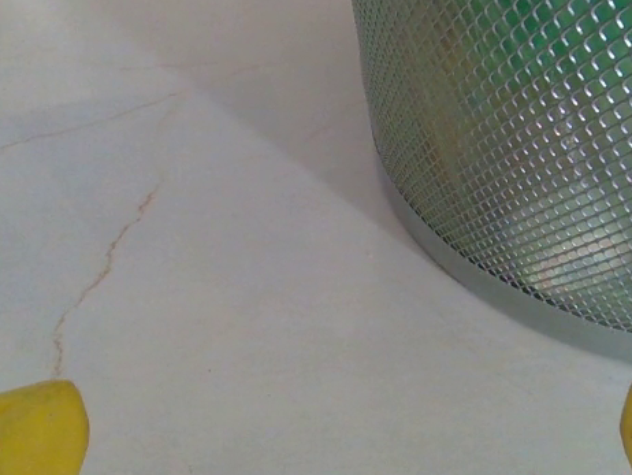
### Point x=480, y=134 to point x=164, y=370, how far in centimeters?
roughly 12.3 centimetres

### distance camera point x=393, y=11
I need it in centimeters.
roughly 12.1 centimetres

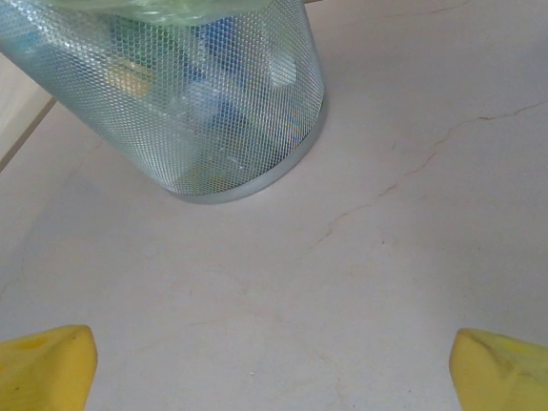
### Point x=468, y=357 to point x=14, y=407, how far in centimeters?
roughly 9.4 centimetres

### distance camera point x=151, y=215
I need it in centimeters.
roughly 39.4 centimetres

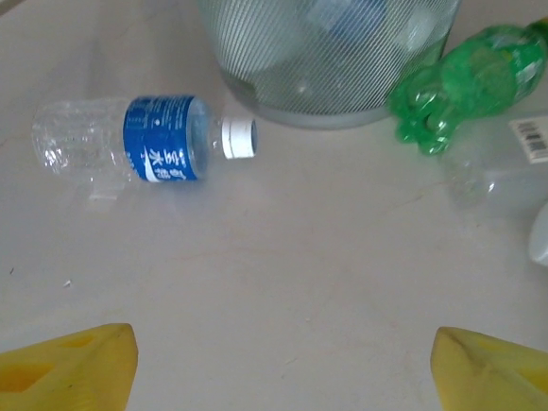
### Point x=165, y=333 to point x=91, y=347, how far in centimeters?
roughly 17.4 centimetres

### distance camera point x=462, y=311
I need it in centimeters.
roughly 22.5 centimetres

